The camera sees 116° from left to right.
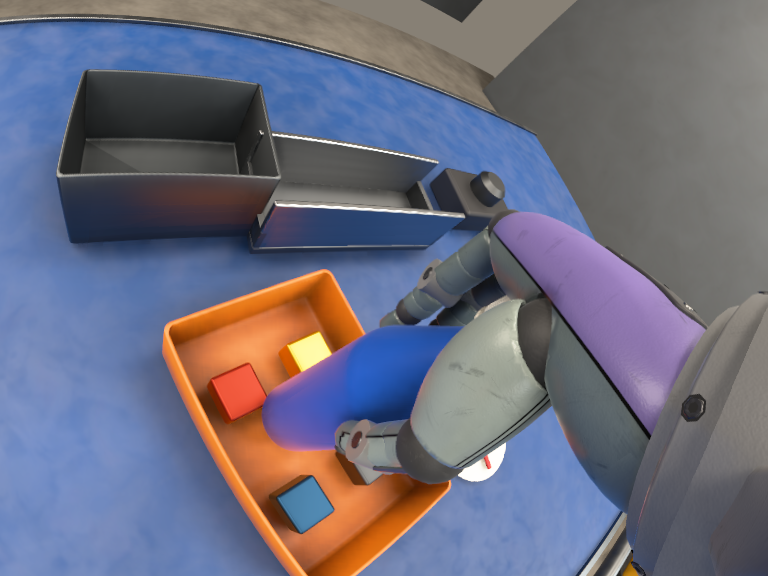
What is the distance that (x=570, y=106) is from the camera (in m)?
2.736

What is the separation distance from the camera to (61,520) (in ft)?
0.525

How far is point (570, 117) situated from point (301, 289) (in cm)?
329.8

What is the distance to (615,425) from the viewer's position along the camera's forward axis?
0.168 feet

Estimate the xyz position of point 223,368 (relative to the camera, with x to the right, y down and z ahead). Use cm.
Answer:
(-13.1, 6.6, 28.4)

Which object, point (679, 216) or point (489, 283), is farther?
point (679, 216)

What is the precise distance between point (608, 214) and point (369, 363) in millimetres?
3124

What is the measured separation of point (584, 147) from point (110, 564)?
11.279 feet

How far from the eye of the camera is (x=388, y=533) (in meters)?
0.255

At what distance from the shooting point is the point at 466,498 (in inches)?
14.05

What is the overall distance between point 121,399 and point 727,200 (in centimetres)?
314.9

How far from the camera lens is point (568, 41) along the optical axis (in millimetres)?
2606

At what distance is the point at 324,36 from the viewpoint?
2239 millimetres

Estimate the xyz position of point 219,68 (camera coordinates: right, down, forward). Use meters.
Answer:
(-0.229, -0.306, 0.431)

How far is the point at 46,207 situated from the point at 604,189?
324.5 cm

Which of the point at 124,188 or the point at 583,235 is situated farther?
the point at 124,188

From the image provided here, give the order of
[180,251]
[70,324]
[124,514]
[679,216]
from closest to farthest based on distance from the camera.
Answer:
[124,514], [70,324], [180,251], [679,216]

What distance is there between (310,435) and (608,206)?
10.255ft

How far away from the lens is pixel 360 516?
0.944 ft

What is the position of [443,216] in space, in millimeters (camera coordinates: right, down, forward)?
(66, -79, 410)

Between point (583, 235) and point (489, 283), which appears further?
point (489, 283)

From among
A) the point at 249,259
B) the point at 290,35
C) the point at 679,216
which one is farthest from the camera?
the point at 679,216

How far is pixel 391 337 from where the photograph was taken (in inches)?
5.89
